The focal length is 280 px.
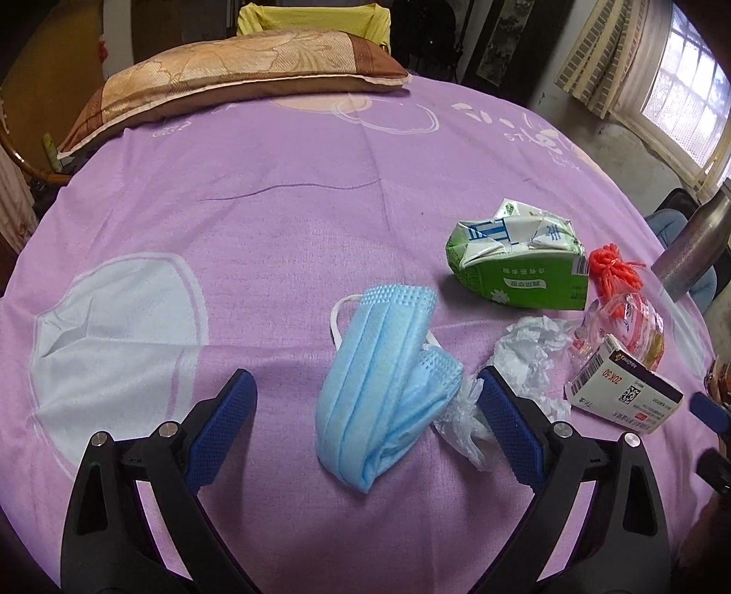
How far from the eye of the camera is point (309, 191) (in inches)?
7.84

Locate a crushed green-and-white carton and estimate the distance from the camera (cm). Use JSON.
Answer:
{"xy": [521, 260], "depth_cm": 12.1}

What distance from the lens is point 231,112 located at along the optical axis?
0.290 m

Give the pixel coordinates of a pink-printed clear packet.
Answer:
(639, 320)

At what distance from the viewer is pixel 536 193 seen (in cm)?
26.1

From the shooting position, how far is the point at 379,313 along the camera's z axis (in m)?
0.102

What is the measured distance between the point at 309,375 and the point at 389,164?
19.9cm

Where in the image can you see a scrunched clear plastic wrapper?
[461,425]

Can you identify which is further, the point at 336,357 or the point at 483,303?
the point at 483,303

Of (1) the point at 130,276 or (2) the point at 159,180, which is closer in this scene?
(1) the point at 130,276

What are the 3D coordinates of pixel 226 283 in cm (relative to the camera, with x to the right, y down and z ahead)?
(-7.9, -0.4, 14.5)

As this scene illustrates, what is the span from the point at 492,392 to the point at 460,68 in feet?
7.852

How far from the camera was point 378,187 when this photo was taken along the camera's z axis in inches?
8.42

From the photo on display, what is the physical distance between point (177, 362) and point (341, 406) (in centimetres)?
8.9

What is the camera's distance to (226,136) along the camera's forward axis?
246mm

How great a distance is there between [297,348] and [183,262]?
94 mm

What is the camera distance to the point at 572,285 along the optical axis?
12.1 cm

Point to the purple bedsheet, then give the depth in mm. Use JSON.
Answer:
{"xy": [275, 220], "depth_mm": 178}

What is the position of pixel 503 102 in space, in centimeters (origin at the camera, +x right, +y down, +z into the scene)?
(34.1, -46.8, 51.9)

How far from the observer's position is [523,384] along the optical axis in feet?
0.367

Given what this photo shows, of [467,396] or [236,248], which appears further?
[236,248]

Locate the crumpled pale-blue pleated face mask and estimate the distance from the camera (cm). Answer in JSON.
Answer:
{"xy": [383, 379], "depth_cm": 8.9}
